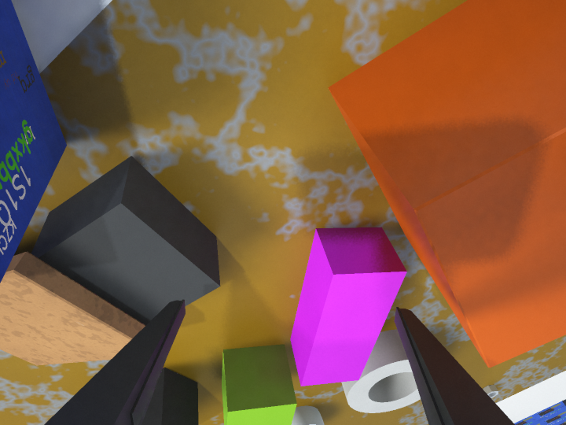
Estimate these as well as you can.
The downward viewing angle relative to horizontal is 50°.
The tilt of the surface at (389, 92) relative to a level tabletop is 90°.
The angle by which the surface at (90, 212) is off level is 90°.
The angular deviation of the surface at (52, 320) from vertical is 67°.
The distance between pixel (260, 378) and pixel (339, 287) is 8 centimetres.
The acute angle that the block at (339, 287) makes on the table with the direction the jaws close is 83°.
